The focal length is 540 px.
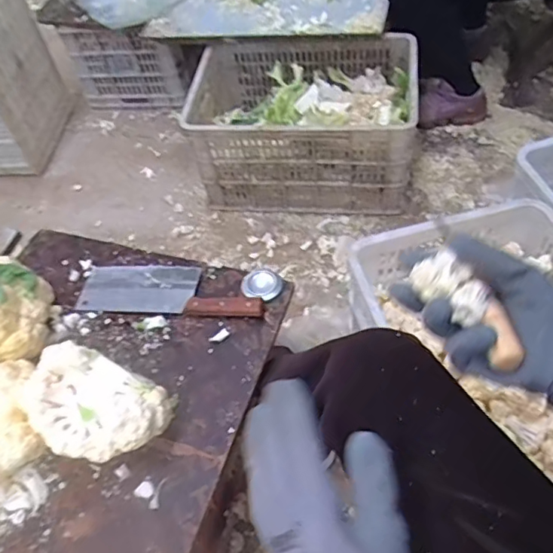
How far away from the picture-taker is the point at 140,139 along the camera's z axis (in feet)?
5.548

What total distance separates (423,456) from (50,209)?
4.470 ft

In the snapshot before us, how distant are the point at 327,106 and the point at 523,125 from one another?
0.709 metres

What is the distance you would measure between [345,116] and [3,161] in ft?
3.354

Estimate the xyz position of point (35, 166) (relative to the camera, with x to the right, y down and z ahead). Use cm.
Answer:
(-71.8, -32.8, 160.1)

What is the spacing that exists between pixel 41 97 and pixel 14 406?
1.291m

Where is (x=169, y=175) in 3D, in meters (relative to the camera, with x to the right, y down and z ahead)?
(-0.308, -0.290, 1.553)

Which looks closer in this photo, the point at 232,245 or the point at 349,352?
the point at 349,352

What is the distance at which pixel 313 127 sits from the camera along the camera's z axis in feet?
3.923

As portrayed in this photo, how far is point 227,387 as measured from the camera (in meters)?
0.772

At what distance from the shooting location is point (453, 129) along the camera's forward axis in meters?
1.607

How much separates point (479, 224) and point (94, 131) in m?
1.283

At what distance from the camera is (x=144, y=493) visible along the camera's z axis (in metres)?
0.678

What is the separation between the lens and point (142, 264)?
94.2 cm

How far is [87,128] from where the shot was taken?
5.878ft

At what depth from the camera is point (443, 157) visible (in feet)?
4.966

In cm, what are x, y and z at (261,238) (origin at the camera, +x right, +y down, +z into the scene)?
(-3.7, -9.6, 136.4)

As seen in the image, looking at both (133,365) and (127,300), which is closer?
(133,365)

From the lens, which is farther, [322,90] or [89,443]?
[322,90]

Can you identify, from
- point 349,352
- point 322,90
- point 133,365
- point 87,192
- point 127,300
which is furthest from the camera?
point 87,192

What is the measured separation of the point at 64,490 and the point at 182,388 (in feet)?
0.649

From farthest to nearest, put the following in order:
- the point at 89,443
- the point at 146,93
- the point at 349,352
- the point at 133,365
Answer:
the point at 146,93, the point at 133,365, the point at 89,443, the point at 349,352

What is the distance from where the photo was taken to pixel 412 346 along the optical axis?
0.551 m
